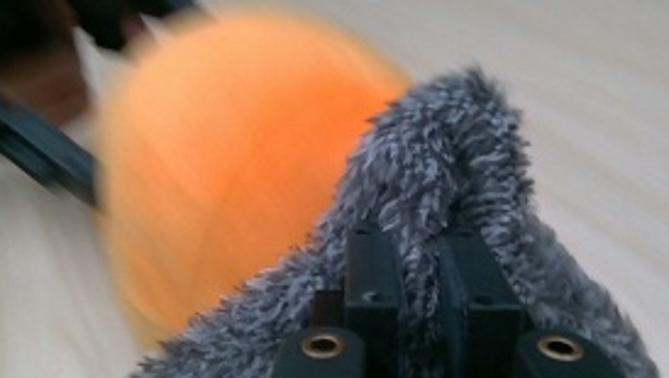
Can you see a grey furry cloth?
yes
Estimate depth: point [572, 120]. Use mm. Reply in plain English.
From the lens, point [572, 120] is about 285 mm away.
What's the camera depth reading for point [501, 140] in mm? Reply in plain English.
The distance from the camera to point [501, 140] is 115 mm.
